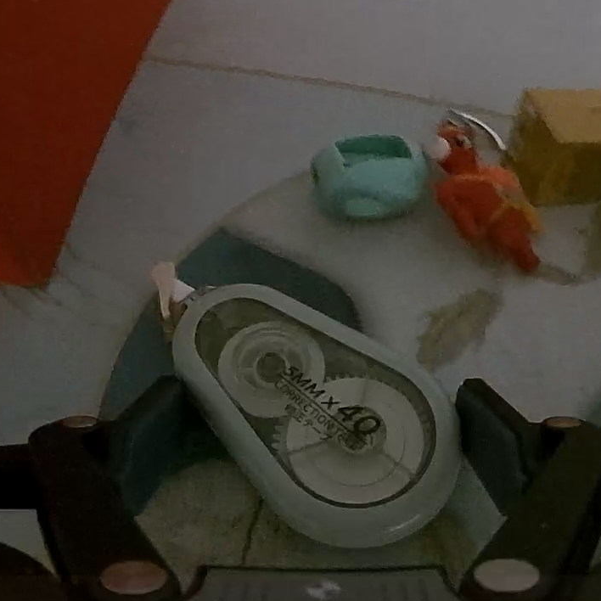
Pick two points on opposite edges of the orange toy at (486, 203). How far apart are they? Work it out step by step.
Actual span ~ 4.6 cm
Endpoints: (433, 149), (534, 251)
Span in the image = sqrt((534 - 433)**2 + (251 - 149)**2) = 144 px
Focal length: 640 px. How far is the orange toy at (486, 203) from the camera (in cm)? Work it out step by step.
Distance = focal length * actual span / span in the image = 640 * 4.6 / 144 = 20.4 cm
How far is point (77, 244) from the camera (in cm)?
19.3
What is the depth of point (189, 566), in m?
0.14
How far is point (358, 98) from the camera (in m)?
0.25
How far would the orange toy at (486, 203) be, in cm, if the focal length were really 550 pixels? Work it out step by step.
Distance = focal length * actual span / span in the image = 550 * 4.6 / 144 = 17.6 cm
